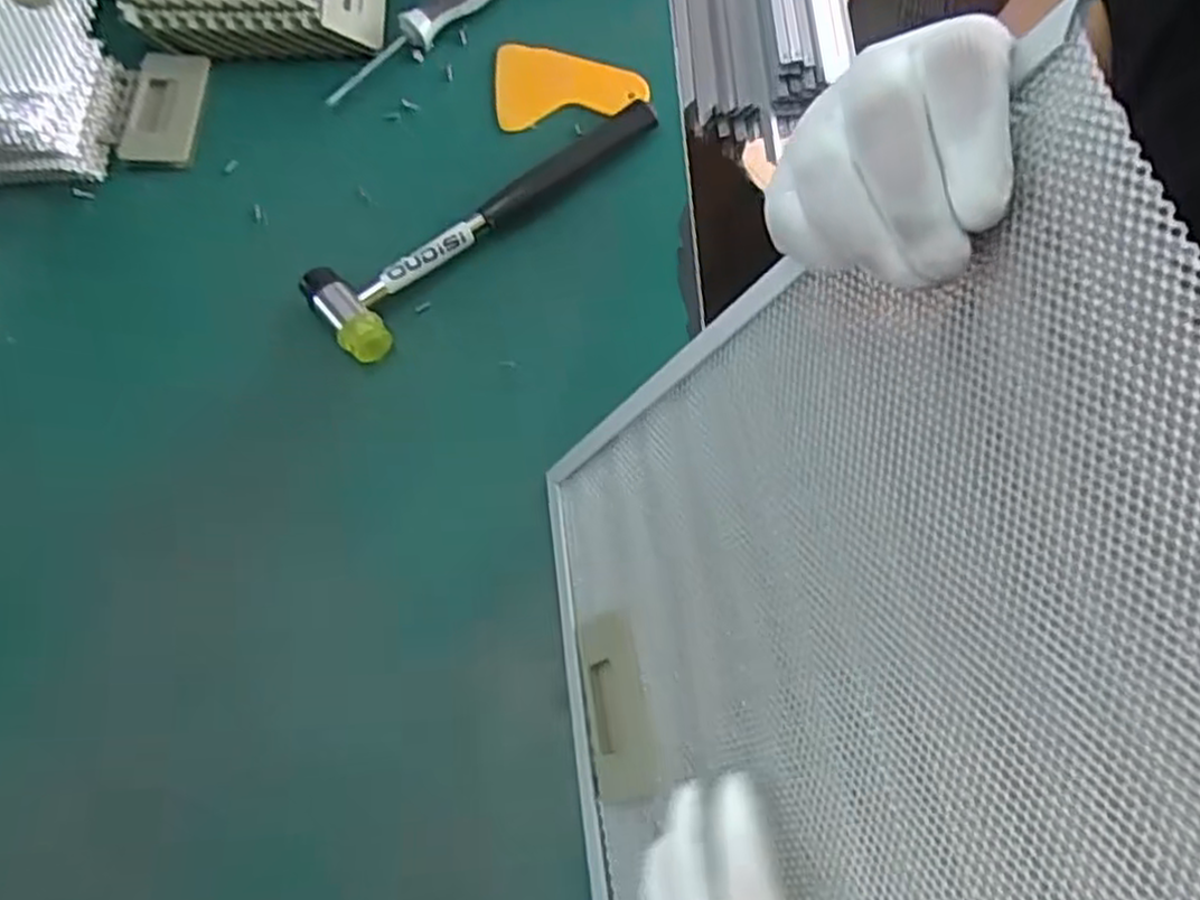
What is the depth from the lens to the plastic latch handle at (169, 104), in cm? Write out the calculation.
Opposite edges: (175, 55), (151, 168)
Actual size parallel to the image plane ≈ 7.6 cm
Apparent size = √((175 - 151)² + (168 - 55)²) = 116 px
Focal length ≈ 830 px
Distance from the camera = focal length · actual size / apparent size = 830 · 7.6 / 116 = 54.4 cm
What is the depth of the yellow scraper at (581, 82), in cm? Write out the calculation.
Opposite edges: (493, 109), (647, 81)
Actual size parallel to the image plane ≈ 10.8 cm
Apparent size = √((647 - 493)² + (109 - 81)²) = 157 px
Distance from the camera = focal length · actual size / apparent size = 830 · 10.8 / 157 = 57.1 cm
